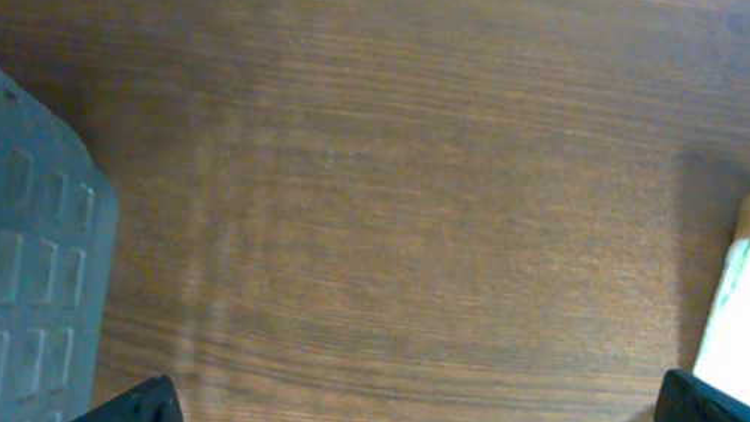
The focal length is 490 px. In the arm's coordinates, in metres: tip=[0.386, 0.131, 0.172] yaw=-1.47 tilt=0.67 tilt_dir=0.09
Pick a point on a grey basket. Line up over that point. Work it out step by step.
Grey basket: pixel (30, 205)
Where the gripper would land: (414, 356)
Offset right in the picture ≈ -0.162 m
Offset up in the picture ≈ 0.063 m
Picture right, in the arm's axes = (cos(yaw), sin(yaw)) = (cos(-1.47), sin(-1.47)) = (0.101, -0.995)
Picture up, in the arm's axes = (-sin(yaw), cos(yaw)) = (0.995, 0.101)
Move = offset right × picture right + offset up × picture up = -0.162 × (0.101, -0.995) + 0.063 × (0.995, 0.101) = (0.046, 0.168) m
New position = tip + move = (0.386, 0.131) + (0.046, 0.168) = (0.432, 0.299) m
Distance to move = √(0.046² + 0.168²) = 0.174 m
Already lined up (within 0.02 m)? 0.174 ≥ 0.02, so no
